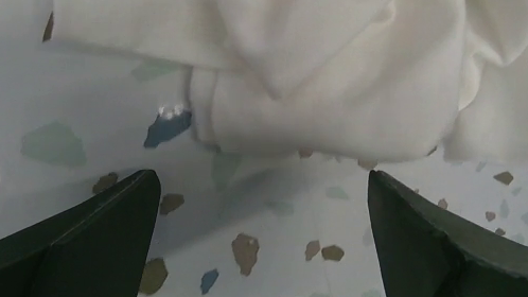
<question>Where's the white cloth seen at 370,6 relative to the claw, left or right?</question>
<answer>Right.</answer>
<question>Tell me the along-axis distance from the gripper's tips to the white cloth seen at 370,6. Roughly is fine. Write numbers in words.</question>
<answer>Three centimetres.</answer>
